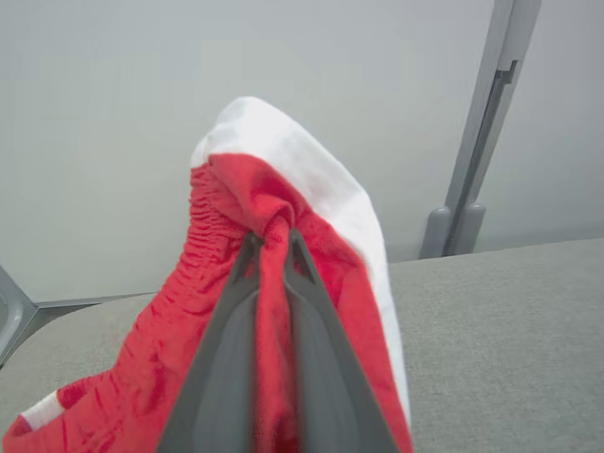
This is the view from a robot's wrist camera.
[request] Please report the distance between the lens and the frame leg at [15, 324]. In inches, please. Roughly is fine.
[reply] Looking through the camera, the frame leg at [15, 324] is about 27 in away.
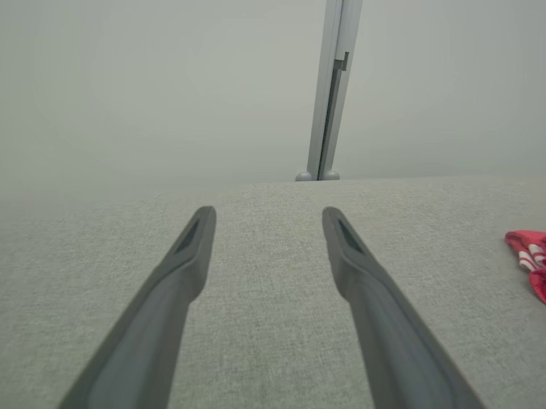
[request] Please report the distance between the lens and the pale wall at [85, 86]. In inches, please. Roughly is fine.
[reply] Looking through the camera, the pale wall at [85, 86] is about 20 in away.
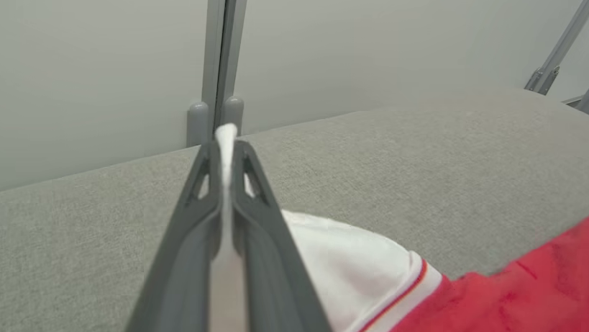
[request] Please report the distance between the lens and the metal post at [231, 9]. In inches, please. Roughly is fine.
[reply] Looking through the camera, the metal post at [231, 9] is about 20 in away.
